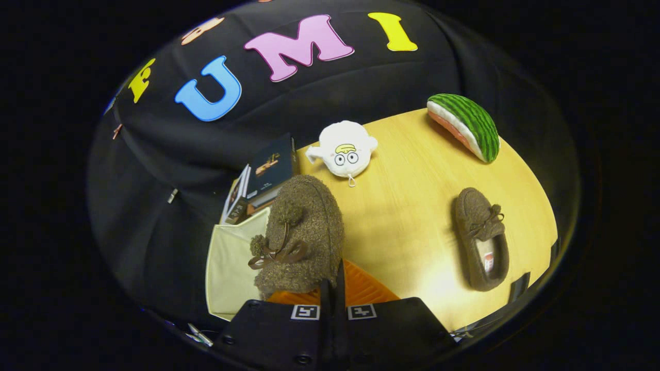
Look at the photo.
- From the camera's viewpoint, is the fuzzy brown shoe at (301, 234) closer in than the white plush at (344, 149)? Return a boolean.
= True
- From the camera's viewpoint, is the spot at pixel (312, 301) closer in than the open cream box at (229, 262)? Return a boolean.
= True
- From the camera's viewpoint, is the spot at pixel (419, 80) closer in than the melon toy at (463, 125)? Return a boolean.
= False
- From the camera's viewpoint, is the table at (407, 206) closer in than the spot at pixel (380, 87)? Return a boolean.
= True
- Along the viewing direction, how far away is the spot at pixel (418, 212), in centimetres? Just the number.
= 33.7
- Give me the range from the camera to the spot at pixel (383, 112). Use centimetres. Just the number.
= 67.9
